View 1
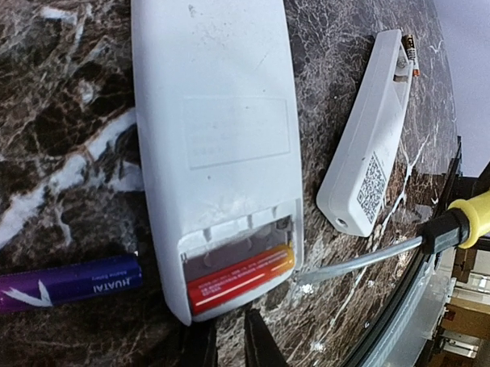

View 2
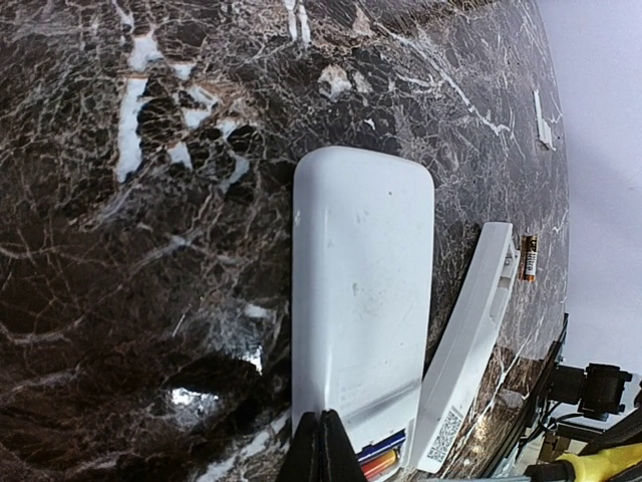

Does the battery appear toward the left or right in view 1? left
